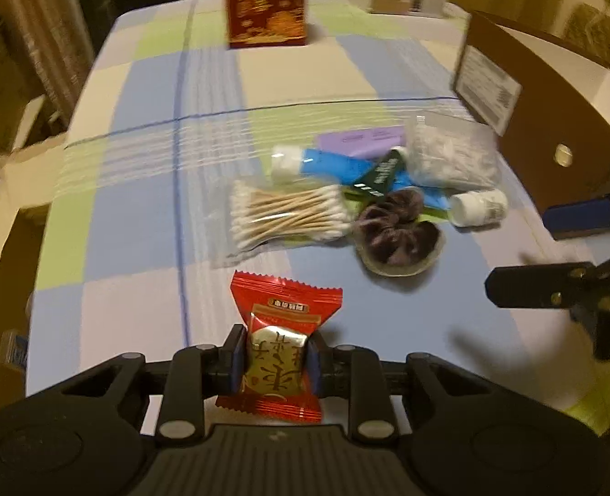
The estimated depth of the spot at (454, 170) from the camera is 244 mm.
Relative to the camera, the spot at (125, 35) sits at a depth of 431 mm.
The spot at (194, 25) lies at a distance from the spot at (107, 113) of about 253 mm.
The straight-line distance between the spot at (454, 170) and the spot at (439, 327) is 122 mm.
